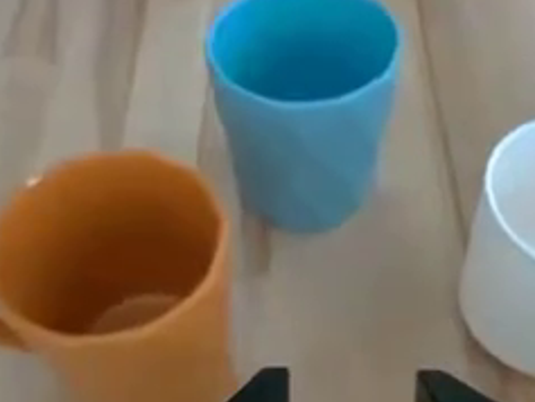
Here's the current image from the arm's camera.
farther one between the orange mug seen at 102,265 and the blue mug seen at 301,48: blue mug
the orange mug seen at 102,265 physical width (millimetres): 96
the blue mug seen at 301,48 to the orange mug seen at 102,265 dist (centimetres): 14.7
